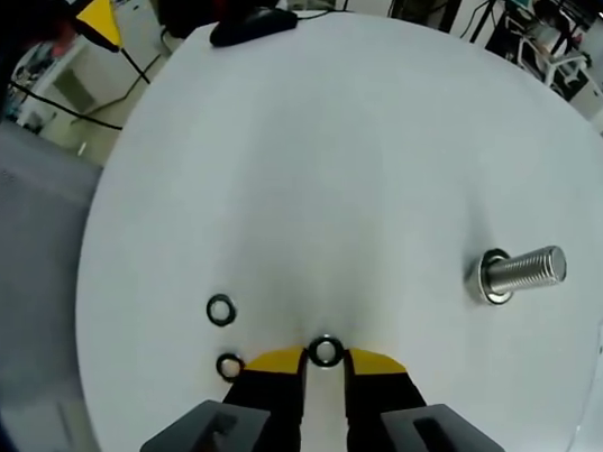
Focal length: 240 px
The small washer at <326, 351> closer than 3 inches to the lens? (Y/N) N
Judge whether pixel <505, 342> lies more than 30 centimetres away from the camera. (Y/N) N
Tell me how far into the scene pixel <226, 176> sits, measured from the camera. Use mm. 155 millimetres
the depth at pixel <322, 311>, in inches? 4.9 inches
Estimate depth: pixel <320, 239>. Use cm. 13.8 centimetres
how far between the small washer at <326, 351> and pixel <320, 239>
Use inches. 2.5 inches
